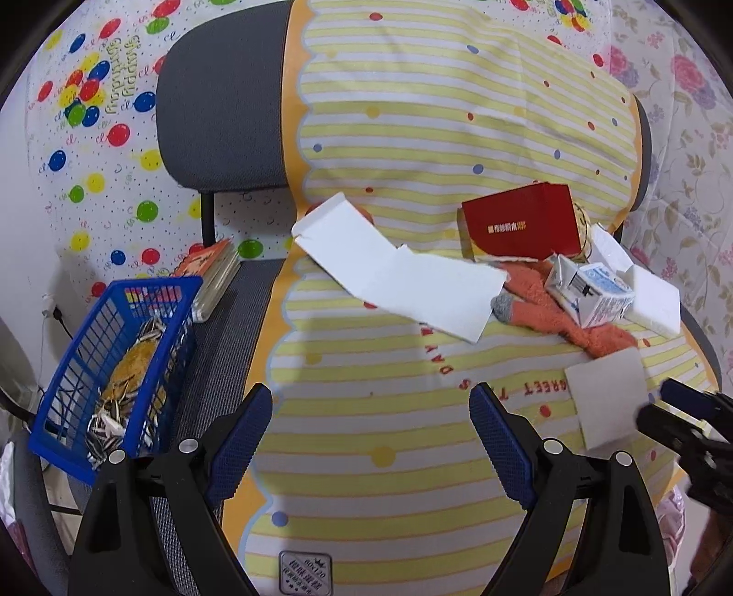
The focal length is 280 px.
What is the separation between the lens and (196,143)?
9.74 inches

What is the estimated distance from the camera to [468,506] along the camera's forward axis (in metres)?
0.12

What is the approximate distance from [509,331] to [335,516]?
18.8 centimetres

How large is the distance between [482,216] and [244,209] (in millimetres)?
389

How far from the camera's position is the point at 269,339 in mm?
224

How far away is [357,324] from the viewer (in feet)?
0.77

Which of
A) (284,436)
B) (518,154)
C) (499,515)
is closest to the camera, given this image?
(499,515)

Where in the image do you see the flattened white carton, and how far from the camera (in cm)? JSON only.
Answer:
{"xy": [399, 275], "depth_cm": 27.1}

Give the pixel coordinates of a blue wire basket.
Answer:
[106, 370]

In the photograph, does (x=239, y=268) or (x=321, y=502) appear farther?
(x=239, y=268)

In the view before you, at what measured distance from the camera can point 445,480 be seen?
0.451 ft

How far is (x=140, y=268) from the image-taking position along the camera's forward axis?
1.455ft

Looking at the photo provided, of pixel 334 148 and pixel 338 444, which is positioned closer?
pixel 338 444

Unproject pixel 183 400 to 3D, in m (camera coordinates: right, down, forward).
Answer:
(-0.141, 0.066, 0.174)

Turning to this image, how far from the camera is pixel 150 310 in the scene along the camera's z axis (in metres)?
0.20

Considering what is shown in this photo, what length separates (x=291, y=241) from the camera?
51.1cm

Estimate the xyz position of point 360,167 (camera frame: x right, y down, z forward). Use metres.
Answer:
(-0.010, -0.164, 0.290)

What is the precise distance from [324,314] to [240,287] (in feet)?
0.35

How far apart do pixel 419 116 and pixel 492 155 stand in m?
0.10
